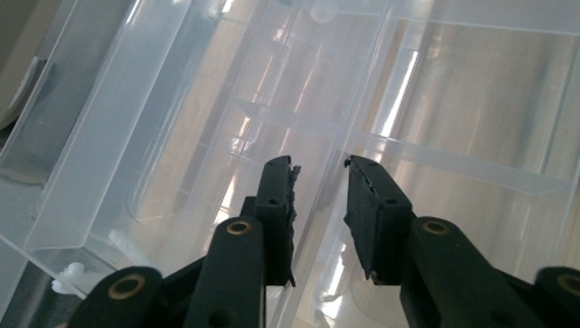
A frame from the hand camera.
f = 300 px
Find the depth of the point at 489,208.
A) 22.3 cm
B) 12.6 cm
A
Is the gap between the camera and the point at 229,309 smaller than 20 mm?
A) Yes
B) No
B
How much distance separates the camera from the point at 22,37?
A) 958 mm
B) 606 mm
A
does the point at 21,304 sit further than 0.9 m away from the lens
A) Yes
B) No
A
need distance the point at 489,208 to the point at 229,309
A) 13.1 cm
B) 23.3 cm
B
